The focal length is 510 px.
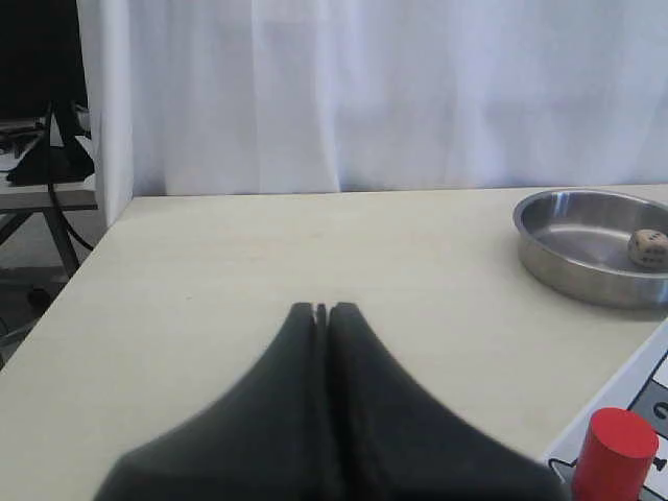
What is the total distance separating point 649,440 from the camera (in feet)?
0.90

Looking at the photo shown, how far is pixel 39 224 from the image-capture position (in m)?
2.23

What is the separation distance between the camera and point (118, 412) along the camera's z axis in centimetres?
36.6

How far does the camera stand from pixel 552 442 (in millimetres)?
334

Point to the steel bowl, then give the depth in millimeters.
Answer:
[543, 209], 578 millimeters

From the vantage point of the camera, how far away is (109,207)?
0.65m

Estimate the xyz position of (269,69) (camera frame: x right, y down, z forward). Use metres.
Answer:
(-0.073, -0.187, 0.612)

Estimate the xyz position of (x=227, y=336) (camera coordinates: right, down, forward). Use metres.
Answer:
(-0.089, 0.093, 0.437)

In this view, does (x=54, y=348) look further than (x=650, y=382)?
Yes

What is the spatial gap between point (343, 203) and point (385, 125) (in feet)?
0.37

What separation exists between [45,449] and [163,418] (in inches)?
2.94

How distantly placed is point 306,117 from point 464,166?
8.79 inches

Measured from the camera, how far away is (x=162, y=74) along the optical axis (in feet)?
2.04

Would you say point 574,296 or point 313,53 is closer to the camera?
point 574,296

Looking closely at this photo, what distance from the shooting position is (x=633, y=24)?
0.62m

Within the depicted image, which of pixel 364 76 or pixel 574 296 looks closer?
pixel 574 296

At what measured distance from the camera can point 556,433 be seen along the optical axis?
339 mm

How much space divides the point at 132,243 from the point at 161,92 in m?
0.19
